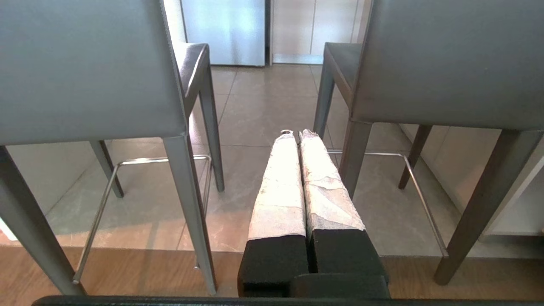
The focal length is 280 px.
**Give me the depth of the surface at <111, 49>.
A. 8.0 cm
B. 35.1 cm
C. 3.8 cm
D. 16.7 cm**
B

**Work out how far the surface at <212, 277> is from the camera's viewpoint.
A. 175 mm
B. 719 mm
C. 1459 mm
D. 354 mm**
B

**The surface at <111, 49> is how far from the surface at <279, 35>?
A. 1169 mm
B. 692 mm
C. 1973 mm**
C

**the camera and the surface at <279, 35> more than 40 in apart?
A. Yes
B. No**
A

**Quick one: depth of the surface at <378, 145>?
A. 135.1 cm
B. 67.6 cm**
A

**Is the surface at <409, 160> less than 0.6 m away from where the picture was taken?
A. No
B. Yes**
A

